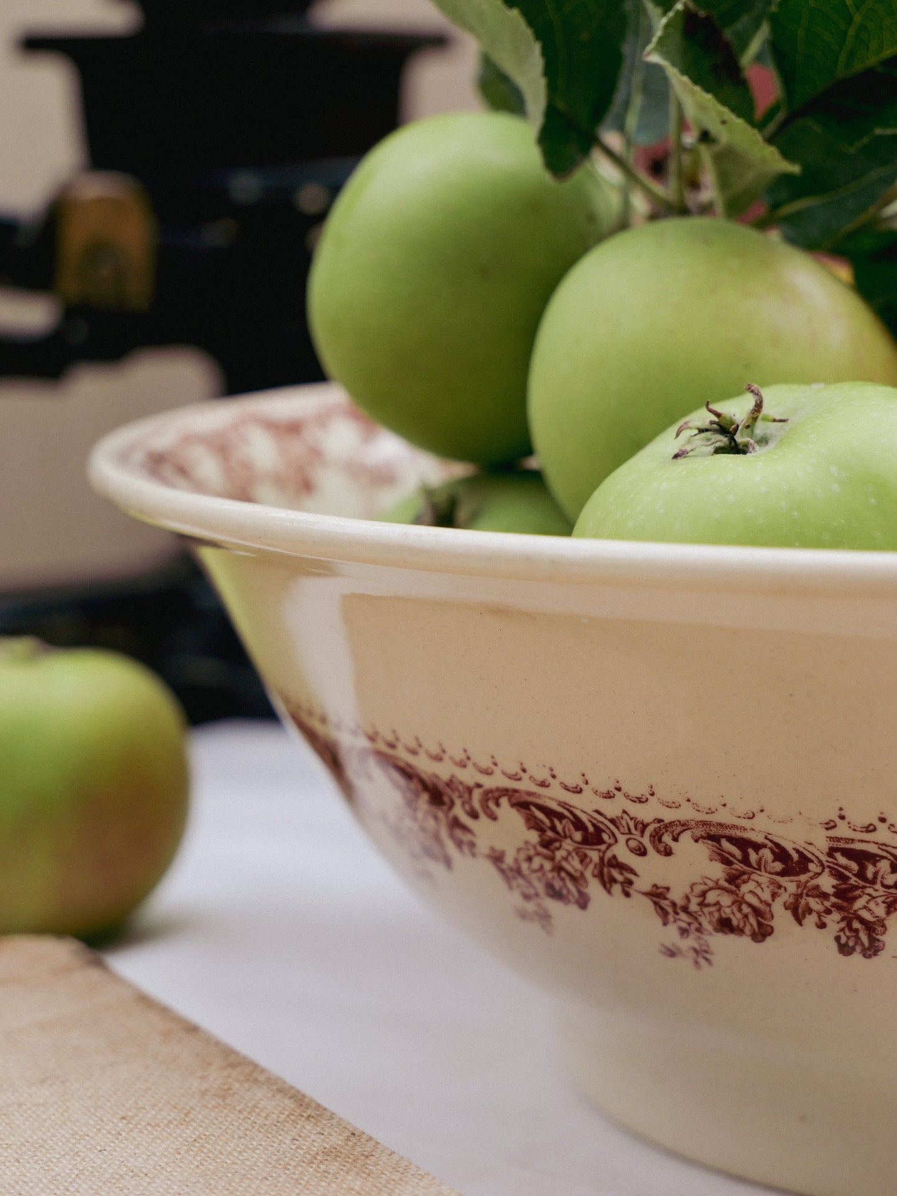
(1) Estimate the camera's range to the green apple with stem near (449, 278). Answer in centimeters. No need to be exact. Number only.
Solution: 49
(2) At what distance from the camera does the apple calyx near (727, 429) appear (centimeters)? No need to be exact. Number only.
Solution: 40
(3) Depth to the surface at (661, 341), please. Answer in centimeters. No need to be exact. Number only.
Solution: 43
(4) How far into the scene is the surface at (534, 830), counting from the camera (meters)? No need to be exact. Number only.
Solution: 0.41
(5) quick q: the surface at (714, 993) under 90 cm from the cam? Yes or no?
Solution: yes
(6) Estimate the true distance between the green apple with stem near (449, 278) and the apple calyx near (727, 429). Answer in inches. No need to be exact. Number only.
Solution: 4
